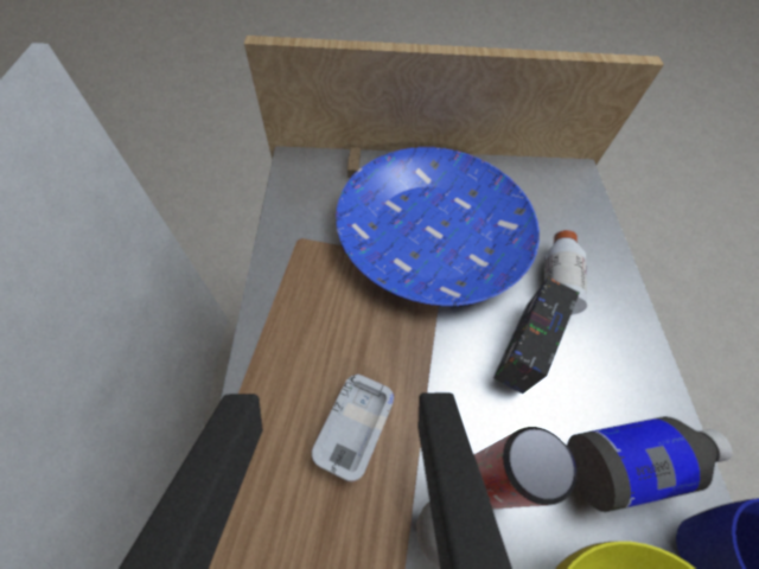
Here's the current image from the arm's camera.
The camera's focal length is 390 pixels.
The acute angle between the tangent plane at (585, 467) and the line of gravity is 0 degrees.
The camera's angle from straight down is 31 degrees.
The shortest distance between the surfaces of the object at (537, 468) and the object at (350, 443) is 4 inches.
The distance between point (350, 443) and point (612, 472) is 9 inches.
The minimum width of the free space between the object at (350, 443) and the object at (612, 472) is 7 inches.
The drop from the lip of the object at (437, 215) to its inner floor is 1 inch.
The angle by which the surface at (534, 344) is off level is 0 degrees.
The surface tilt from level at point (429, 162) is 30 degrees.
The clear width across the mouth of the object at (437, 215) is 11 inches.
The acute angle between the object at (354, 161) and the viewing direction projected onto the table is 1 degree.
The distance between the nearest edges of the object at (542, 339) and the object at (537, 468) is 3 inches.
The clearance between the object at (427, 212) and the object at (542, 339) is 1 inch.
